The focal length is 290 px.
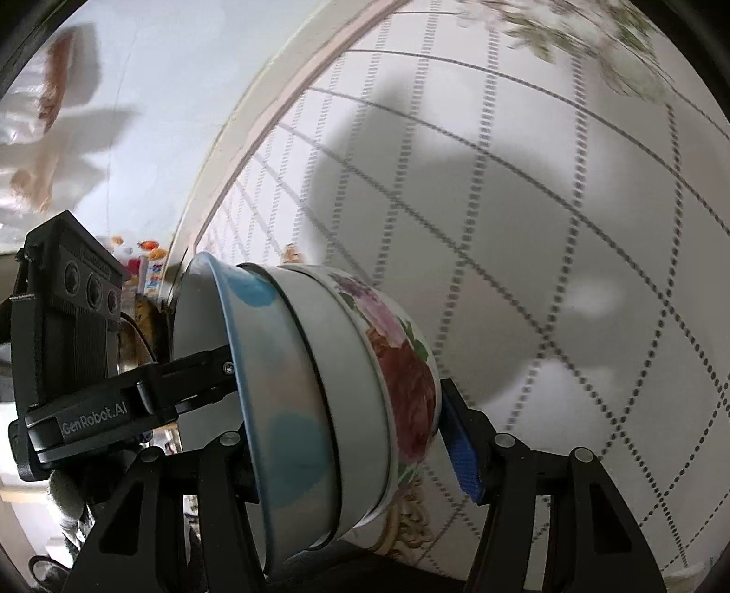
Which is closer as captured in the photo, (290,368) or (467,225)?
(290,368)

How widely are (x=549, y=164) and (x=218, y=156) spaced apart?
1.492 feet

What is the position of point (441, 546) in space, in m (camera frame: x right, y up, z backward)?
(0.056, -0.181, -0.146)

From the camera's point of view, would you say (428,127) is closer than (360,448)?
No

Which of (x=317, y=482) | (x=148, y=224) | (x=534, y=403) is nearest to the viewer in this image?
(x=317, y=482)

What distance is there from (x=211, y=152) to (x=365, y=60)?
0.303 meters

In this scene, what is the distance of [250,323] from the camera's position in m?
0.067

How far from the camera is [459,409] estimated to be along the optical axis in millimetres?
90

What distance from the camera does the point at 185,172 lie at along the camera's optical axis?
0.405 meters

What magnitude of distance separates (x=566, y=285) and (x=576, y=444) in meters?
0.077

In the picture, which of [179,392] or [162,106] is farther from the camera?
[162,106]

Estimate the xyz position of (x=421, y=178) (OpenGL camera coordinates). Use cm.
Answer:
(3.4, 7.2, -16.4)

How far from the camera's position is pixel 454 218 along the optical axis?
14.9 centimetres

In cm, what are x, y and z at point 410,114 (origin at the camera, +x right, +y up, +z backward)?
(3.1, 12.4, -16.7)

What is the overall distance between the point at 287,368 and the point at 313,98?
0.294 meters

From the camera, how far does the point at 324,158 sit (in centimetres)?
23.2

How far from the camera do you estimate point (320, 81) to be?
242 mm

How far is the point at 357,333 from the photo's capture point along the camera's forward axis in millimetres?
78

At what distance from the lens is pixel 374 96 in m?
0.190

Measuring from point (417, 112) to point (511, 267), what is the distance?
12.0 cm

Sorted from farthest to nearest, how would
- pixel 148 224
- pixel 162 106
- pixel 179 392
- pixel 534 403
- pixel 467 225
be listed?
1. pixel 148 224
2. pixel 162 106
3. pixel 467 225
4. pixel 534 403
5. pixel 179 392

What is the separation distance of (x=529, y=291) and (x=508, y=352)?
0.031 metres

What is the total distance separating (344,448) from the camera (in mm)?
63
